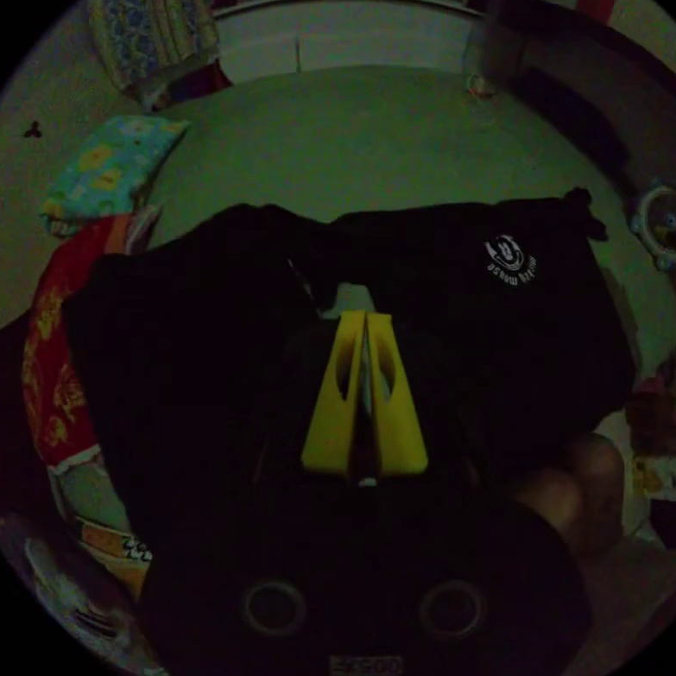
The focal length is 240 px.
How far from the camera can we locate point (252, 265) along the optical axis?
0.340 metres

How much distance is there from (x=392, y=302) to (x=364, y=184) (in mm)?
338

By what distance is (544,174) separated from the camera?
533 millimetres

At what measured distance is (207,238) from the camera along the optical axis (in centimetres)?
33.7

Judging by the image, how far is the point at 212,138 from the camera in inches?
27.48

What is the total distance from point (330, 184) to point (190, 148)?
28.01 inches

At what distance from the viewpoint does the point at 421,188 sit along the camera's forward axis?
0.526 metres

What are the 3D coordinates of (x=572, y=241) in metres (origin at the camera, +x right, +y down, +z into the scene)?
(0.648, -0.270, 0.435)

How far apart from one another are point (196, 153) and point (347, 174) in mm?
644

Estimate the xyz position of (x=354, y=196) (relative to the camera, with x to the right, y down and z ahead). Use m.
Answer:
(0.033, -0.344, 0.529)

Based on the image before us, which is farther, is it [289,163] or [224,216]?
[289,163]

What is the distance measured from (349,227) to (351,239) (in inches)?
1.21

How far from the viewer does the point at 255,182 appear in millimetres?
576

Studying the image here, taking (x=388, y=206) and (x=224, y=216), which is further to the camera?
(x=388, y=206)

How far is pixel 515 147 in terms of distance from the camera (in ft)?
1.900

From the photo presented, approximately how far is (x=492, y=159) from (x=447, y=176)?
0.246 metres

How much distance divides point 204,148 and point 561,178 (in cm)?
137.3

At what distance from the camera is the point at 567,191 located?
1.666 feet

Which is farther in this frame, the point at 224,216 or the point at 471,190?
the point at 471,190

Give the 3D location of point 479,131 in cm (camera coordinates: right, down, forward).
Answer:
(51.2, -78.9, 60.8)

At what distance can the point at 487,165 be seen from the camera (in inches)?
21.57
